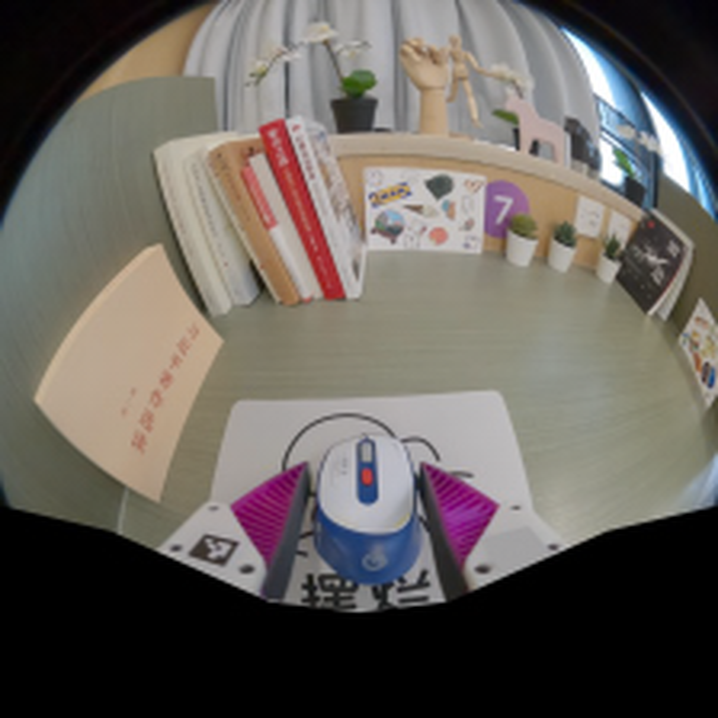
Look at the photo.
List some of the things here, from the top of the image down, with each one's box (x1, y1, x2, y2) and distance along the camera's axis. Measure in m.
white book: [285, 115, 365, 298]; 0.247 m
red book: [260, 119, 346, 298]; 0.215 m
white book: [154, 135, 231, 317]; 0.262 m
beige book: [205, 135, 301, 305]; 0.221 m
white book: [186, 151, 260, 305]; 0.305 m
white book: [250, 154, 324, 298]; 0.320 m
small potted cactus: [506, 215, 538, 266]; 0.392 m
small potted cactus: [548, 221, 577, 272]; 0.387 m
white mouse pad: [212, 391, 532, 506]; 0.217 m

